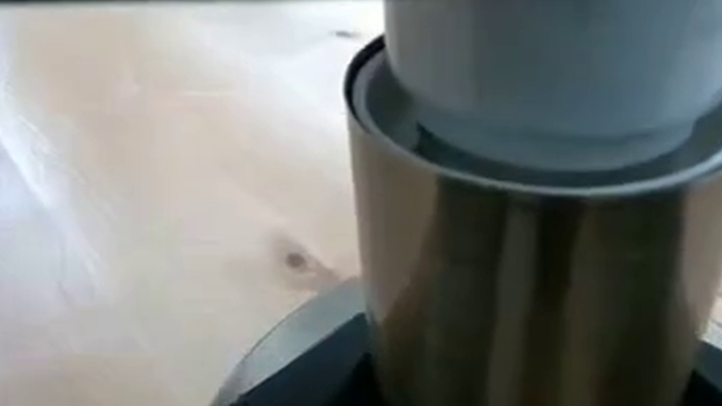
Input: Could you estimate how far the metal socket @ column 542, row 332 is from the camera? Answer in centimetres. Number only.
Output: 6.2
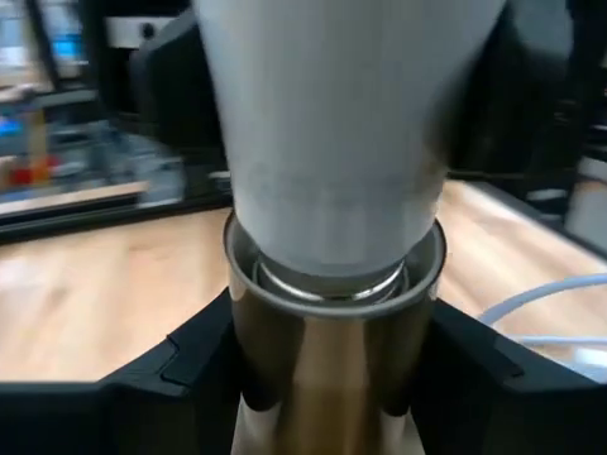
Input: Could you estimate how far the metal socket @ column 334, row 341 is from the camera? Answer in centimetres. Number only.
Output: 6.6
